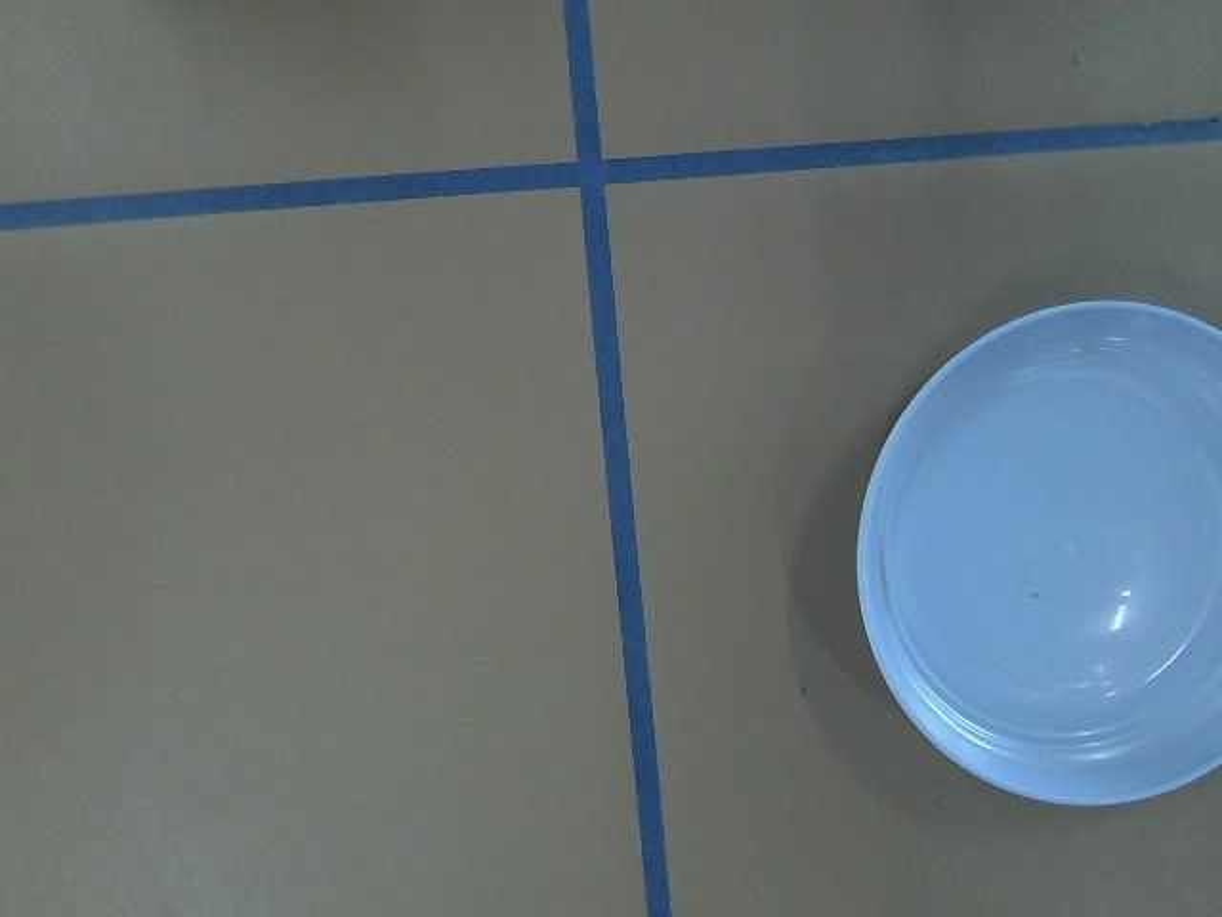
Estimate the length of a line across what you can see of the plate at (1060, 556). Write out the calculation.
Real size ≈ 19.4 cm
Edges: (1039, 312), (1039, 799)
Apparent size = 799 - 312 = 487 px
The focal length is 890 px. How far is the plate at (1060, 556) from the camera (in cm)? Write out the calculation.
Distance from the camera = focal length * real size / apparent size = 890 * 19.4 / 487 = 35.5 cm
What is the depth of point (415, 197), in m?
0.350
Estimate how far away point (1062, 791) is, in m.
0.357
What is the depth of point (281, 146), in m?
0.346
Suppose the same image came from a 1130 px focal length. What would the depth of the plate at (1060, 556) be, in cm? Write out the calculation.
Distance from the camera = focal length * real size / apparent size = 1130 * 19.4 / 487 = 45.0 cm
